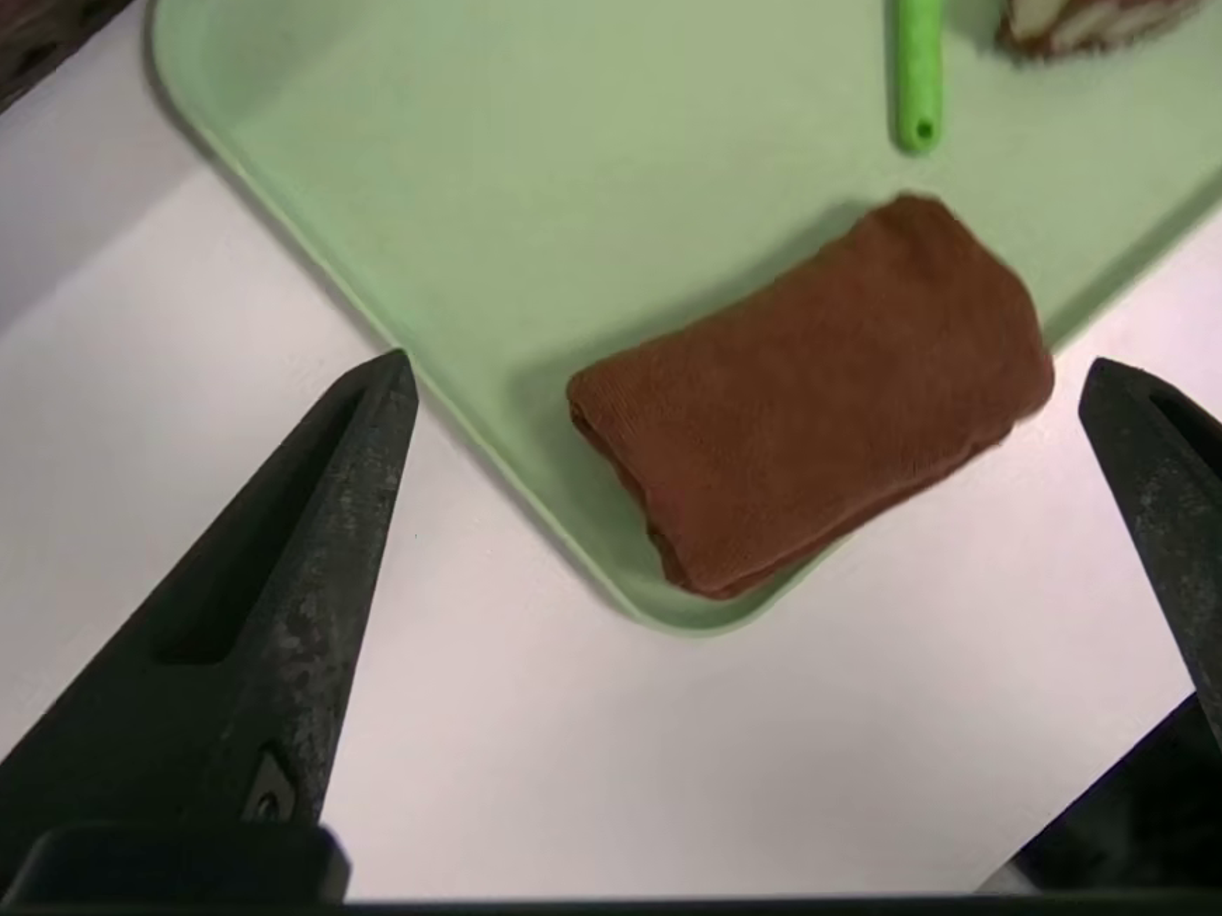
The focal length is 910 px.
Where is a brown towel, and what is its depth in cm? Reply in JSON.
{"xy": [793, 413], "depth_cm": 24.9}
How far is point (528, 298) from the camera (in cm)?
29.3
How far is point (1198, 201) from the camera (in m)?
0.32
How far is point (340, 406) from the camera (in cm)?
10.7
